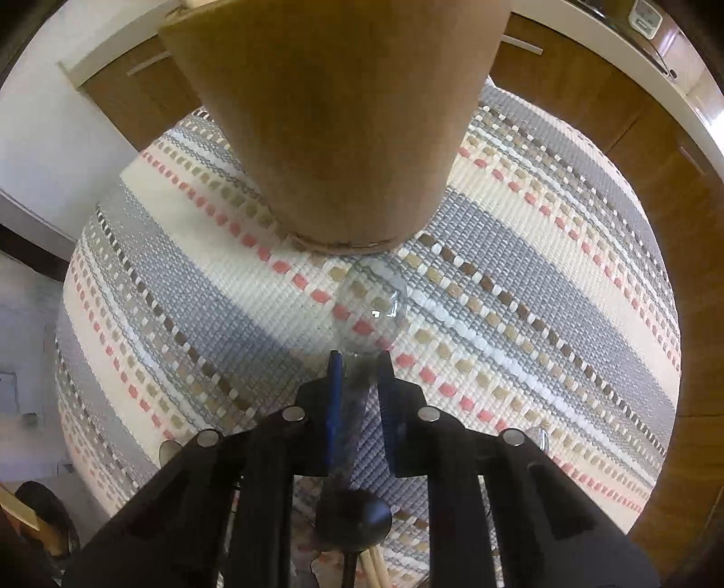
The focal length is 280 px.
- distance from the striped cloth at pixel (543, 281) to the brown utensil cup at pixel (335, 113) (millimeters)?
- I'd say 143 millimeters.
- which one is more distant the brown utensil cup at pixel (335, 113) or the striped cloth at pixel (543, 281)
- The striped cloth sits farther back.
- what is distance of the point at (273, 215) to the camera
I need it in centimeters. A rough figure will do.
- Close to 15 centimeters.
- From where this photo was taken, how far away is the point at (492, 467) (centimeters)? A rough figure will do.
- It's roughly 6 centimeters from the lens.
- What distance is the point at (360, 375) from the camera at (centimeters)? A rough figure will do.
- It's roughly 13 centimeters from the lens.
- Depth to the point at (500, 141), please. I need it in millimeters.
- Looks like 156 millimeters.
